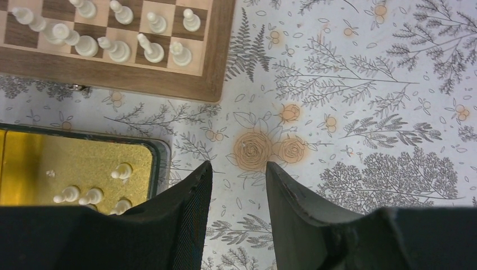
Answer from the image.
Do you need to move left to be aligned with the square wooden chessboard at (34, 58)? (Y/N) Y
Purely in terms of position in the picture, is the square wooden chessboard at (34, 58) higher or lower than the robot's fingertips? higher
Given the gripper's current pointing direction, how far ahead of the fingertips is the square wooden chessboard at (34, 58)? 121 mm
